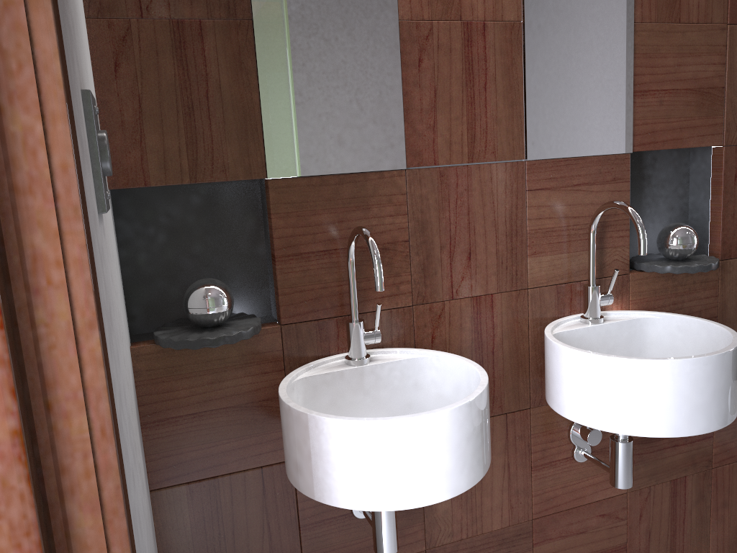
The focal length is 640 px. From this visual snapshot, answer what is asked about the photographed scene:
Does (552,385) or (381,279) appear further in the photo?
(552,385)

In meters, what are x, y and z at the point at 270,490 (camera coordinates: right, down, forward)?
(-0.22, 0.49, 1.45)

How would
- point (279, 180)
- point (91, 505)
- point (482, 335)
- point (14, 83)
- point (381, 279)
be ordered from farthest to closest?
point (482, 335) → point (279, 180) → point (381, 279) → point (91, 505) → point (14, 83)

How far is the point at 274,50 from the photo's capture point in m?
1.30

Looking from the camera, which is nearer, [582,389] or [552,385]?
[582,389]

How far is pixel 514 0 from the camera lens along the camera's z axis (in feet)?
4.83

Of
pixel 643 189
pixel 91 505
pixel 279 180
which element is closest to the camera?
pixel 91 505

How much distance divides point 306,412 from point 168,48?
2.45 feet

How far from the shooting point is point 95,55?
47.2 inches

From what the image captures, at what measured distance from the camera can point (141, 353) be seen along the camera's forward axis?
4.29 feet

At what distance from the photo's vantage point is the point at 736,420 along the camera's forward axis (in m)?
1.92

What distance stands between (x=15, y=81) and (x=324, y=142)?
0.82m

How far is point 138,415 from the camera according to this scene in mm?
1308

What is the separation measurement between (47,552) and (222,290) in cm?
71

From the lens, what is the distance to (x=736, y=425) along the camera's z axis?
6.33 ft

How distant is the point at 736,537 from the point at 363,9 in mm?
1923

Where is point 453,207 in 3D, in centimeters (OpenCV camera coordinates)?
(20, -16, 150)

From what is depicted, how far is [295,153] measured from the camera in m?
1.35

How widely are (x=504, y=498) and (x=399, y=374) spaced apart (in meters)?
0.53

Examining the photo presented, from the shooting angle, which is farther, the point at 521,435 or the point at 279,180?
the point at 521,435

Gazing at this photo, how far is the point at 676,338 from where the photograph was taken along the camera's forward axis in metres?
1.60

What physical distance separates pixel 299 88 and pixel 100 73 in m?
0.38

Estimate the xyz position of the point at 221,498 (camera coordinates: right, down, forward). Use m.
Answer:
(-0.33, 0.49, 1.41)
